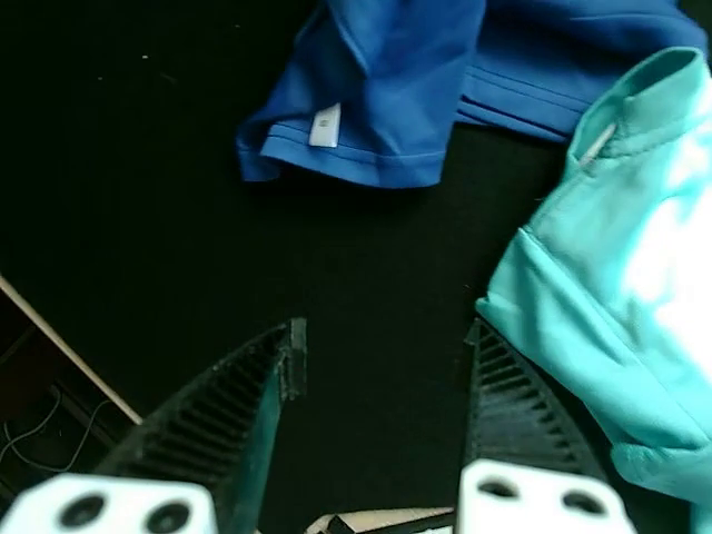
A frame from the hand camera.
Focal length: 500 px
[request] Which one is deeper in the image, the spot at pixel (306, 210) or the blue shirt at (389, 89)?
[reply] The spot at pixel (306, 210), it's more distant.
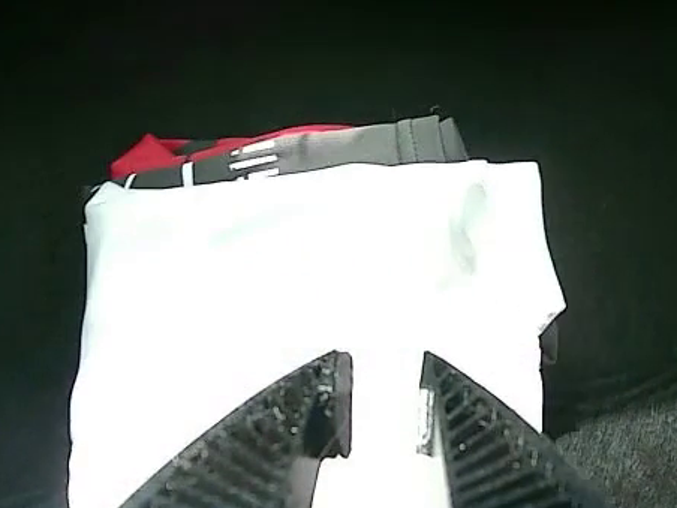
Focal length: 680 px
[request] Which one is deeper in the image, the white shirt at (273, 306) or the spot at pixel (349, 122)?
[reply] The spot at pixel (349, 122), it's more distant.
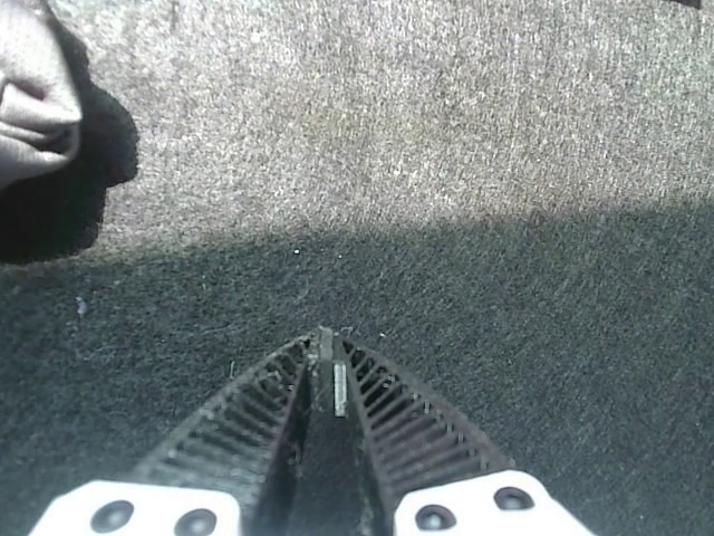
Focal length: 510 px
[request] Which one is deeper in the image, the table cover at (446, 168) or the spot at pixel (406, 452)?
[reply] The table cover at (446, 168), it's more distant.
